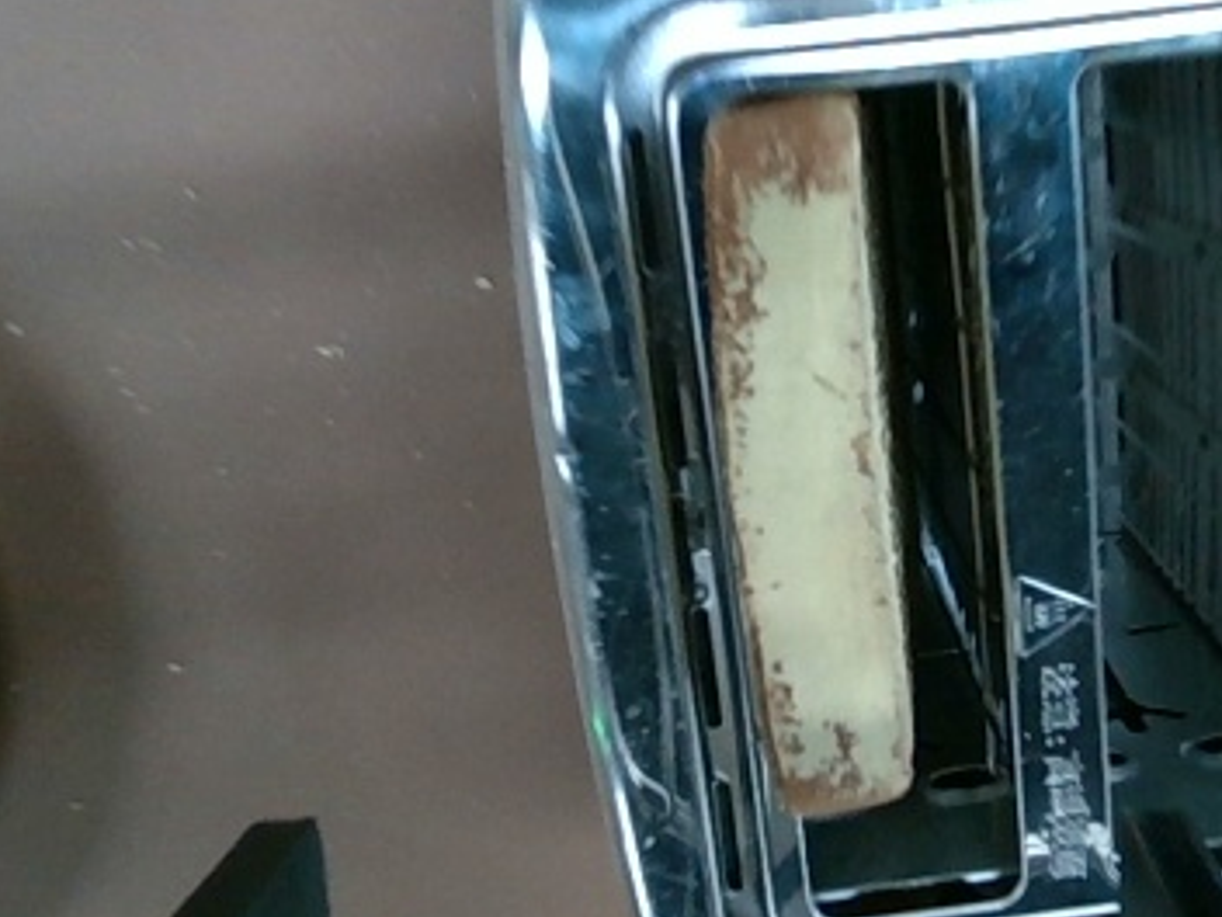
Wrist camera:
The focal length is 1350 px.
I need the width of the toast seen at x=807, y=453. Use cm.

2.6 cm.

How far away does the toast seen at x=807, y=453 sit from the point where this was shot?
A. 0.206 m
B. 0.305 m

A.

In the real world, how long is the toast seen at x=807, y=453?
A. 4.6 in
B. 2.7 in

A.

